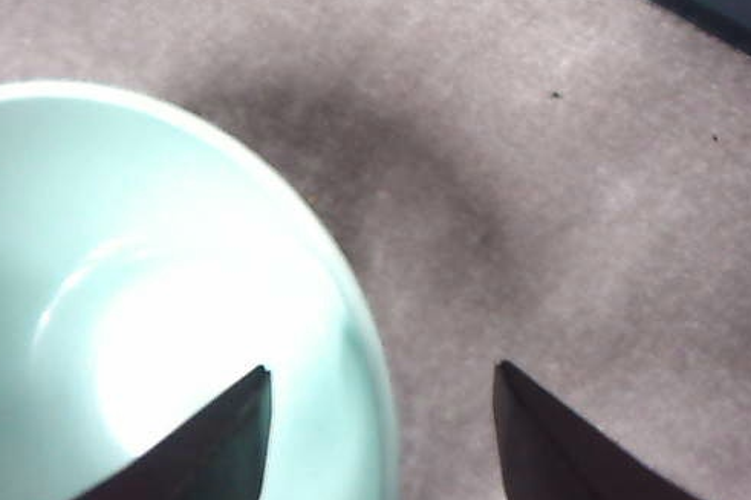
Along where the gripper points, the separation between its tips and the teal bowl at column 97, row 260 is 42 millimetres.
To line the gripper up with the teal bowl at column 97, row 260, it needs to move 66 millimetres left.
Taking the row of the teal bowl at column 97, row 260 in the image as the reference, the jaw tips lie below it.
